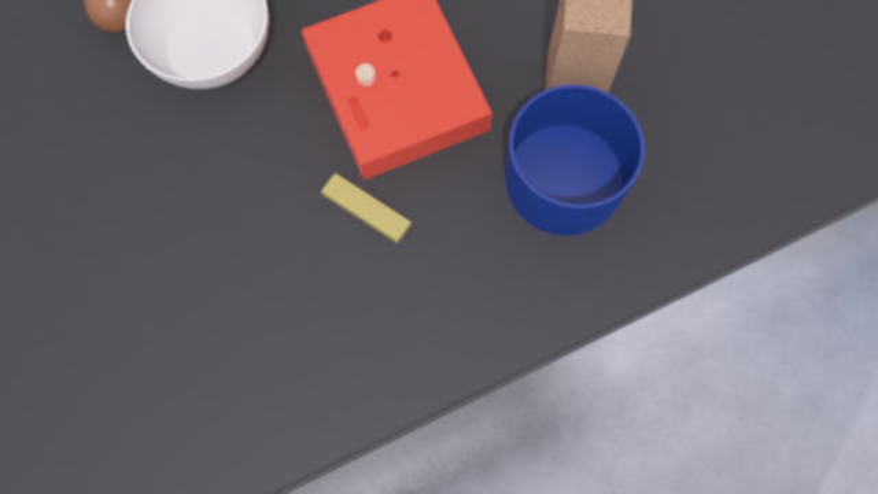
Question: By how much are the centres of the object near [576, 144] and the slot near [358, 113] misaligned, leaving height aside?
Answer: roughly 14.1 cm

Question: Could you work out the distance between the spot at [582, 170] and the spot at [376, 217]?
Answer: roughly 13.9 cm

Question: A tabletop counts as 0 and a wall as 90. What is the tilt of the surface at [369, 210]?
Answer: roughly 1 deg

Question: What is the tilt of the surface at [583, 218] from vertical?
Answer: roughly 1 deg

